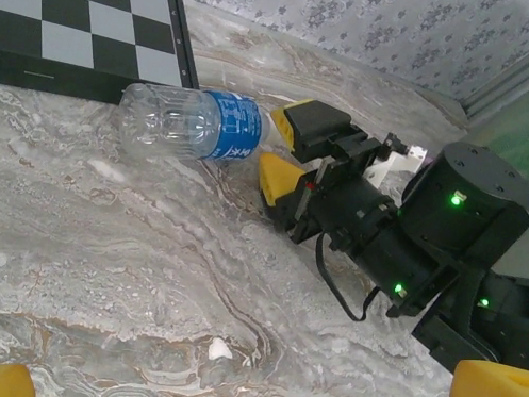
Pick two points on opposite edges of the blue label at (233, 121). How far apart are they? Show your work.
True size ≈ 5.9 cm
Edges: (233, 159), (234, 94)
Size in pixels = √((234 - 233)² + (159 - 94)²) = 65 px
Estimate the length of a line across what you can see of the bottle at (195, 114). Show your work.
True size ≈ 5.8 cm
Edges: (191, 157), (198, 90)
Size in pixels = √((198 - 191)² + (157 - 90)²) = 67 px
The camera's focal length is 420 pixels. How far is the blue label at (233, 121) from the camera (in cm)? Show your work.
Depth = focal length · true size / size in pixels = 420 · 5.9 / 65 = 38.1 cm
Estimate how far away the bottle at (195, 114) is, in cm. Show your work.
Depth = focal length · true size / size in pixels = 420 · 5.8 / 67 = 36.4 cm
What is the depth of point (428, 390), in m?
0.441
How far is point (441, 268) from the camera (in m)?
0.290
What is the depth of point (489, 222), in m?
0.259
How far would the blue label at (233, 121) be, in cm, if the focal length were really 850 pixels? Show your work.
Depth = focal length · true size / size in pixels = 850 · 5.9 / 65 = 77.2 cm
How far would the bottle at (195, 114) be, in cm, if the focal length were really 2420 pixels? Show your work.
Depth = focal length · true size / size in pixels = 2420 · 5.8 / 67 = 209.5 cm
